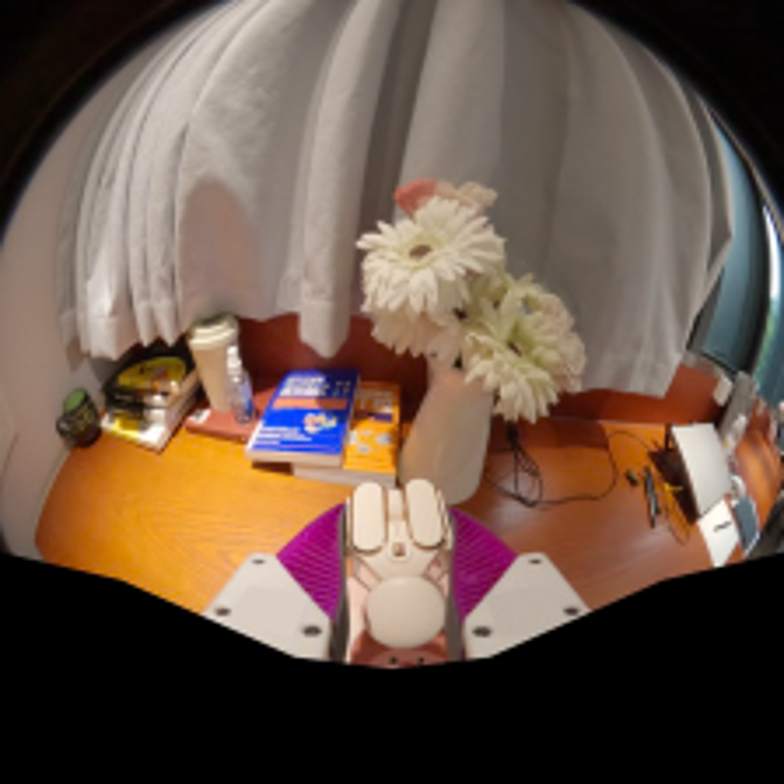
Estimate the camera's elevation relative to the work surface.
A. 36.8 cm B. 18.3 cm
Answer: A
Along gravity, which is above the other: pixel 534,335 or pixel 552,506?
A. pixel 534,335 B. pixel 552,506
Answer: A
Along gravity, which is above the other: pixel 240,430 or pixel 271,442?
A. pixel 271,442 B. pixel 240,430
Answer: A
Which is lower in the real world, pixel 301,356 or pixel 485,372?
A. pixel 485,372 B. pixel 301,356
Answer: B
